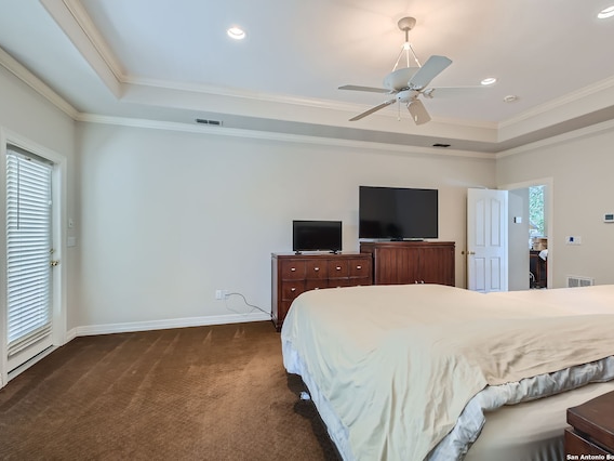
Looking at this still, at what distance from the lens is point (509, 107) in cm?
403

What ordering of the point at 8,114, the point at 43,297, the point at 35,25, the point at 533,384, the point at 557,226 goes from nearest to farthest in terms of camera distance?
the point at 533,384 → the point at 35,25 → the point at 8,114 → the point at 43,297 → the point at 557,226

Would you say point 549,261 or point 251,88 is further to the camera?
point 549,261

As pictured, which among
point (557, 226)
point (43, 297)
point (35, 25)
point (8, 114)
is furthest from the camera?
point (557, 226)

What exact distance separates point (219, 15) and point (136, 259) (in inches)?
119

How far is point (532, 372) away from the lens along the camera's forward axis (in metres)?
1.04

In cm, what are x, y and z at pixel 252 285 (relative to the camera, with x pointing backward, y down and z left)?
(-444, 77, 76)

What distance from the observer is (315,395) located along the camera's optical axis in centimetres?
188

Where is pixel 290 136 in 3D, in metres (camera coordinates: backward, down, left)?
(-4.52, -1.35, 0.23)

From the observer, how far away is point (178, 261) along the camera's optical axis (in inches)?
167

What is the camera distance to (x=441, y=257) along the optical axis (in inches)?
180

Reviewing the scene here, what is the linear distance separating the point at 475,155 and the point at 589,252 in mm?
2245

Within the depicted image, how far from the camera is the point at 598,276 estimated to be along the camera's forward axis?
3.87 metres

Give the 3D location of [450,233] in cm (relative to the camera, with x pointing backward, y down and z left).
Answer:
(-524, 5, -247)

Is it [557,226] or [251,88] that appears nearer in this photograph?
[251,88]

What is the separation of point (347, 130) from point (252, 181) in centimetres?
150

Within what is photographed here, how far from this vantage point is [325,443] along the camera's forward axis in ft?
6.08

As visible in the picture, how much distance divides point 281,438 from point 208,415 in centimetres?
59

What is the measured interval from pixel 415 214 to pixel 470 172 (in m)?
1.52

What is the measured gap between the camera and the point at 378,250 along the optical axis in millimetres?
4320

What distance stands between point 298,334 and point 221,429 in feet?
2.47

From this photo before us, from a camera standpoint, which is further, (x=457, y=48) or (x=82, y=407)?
(x=457, y=48)

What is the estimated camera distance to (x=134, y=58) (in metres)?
3.13
